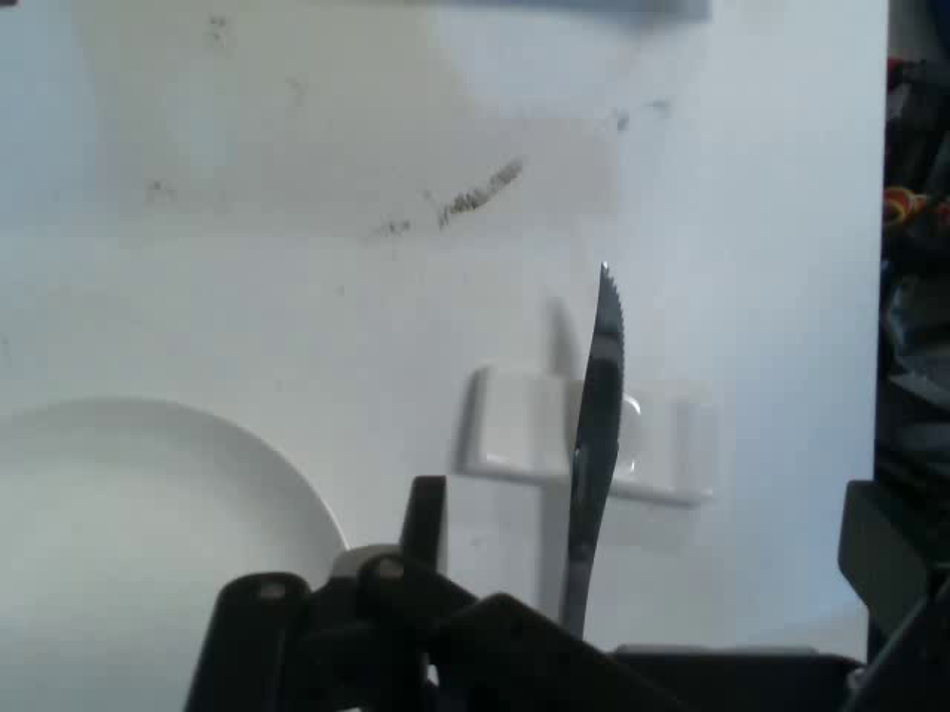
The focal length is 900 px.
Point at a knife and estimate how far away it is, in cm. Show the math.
Position in the image: (594, 430)
Opposite edges: (575, 449), (616, 454)
Apparent size = √((616 − 575)² + (454 − 449)²) = 41 px
Physical size ≈ 1.6 cm
Depth = focal length × physical size ÷ apparent size = 900 × 1.6 ÷ 41 = 35.1 cm
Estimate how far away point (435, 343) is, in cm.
35.4
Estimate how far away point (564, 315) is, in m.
0.364
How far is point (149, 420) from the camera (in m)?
0.316
